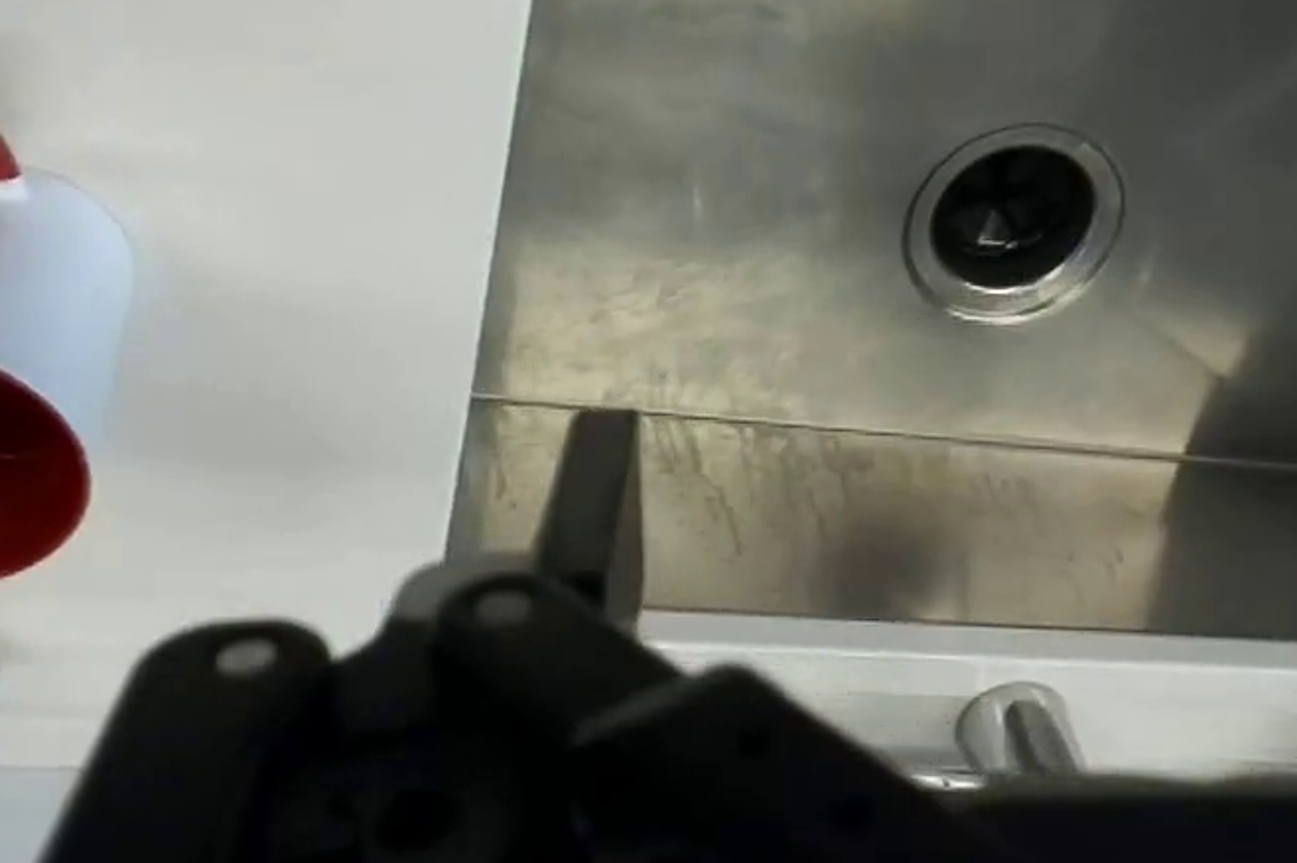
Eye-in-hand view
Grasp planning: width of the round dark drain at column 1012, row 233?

11 centimeters

